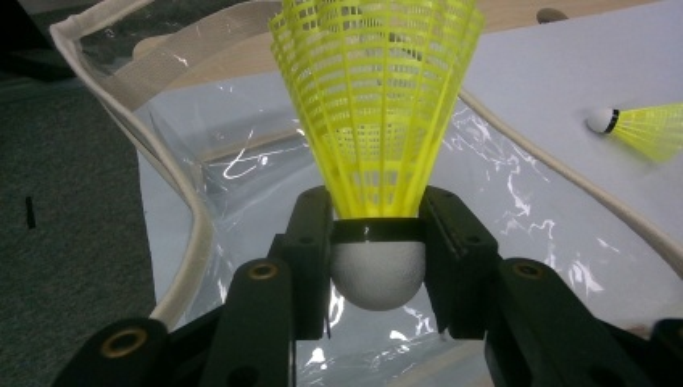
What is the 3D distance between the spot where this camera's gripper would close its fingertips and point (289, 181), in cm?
22.4

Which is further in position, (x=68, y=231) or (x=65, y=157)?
(x=65, y=157)

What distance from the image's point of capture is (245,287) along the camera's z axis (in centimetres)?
6.5

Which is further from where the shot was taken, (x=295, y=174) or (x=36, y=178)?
(x=36, y=178)

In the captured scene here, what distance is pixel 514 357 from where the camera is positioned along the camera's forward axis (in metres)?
0.066

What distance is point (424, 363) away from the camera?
10.73 inches

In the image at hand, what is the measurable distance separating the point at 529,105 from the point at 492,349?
39.5 cm

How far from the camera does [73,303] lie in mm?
922

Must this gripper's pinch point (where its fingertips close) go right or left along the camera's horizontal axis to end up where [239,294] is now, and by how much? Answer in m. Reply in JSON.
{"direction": "left", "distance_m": 0.029}

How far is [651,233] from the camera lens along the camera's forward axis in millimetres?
113

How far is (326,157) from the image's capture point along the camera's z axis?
0.096 metres

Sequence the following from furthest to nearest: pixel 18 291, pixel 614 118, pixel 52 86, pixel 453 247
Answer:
pixel 52 86
pixel 18 291
pixel 614 118
pixel 453 247

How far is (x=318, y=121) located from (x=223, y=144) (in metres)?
0.261

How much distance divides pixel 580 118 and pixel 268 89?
13.89 inches

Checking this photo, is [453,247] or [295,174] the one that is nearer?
[453,247]

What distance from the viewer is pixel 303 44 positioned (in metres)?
0.091

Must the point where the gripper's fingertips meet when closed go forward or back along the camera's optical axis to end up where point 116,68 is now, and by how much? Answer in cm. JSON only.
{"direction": "forward", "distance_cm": 10.8}

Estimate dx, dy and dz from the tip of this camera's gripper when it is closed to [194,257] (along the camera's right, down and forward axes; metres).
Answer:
(-0.058, 0.014, 0.001)

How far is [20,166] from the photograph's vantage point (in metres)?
1.043

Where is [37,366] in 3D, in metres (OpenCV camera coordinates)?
(-0.748, 0.430, 0.857)

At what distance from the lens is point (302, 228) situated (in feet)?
0.273

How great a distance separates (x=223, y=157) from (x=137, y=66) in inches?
4.50

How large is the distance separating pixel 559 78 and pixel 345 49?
433 mm

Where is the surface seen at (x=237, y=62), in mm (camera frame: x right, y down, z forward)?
(-112, -142, 377)

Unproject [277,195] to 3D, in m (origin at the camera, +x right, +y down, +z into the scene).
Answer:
(-0.058, 0.003, 0.322)

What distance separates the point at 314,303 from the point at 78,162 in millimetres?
1280

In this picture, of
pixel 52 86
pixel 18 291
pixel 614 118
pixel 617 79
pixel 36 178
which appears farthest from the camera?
pixel 52 86
